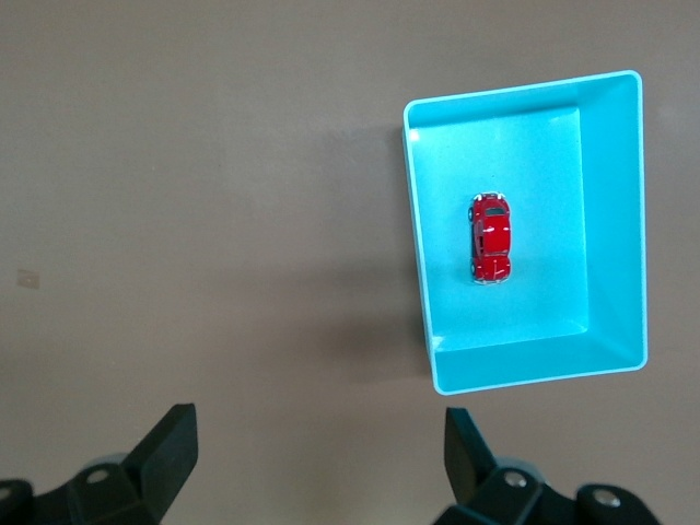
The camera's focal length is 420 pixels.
If the gripper moves 66 cm in the direction it points, is it still short of the toy, or not? Yes or no? -> No.
How far up or down in the gripper frame must the TCP shift to be aligned with the toy? I need it in centimetres. -> Up: 5.3 cm.
Tell me the sideways distance I'd have to cover to line up with the toy. I need it in centimetres. -> Right: 17.9 cm.
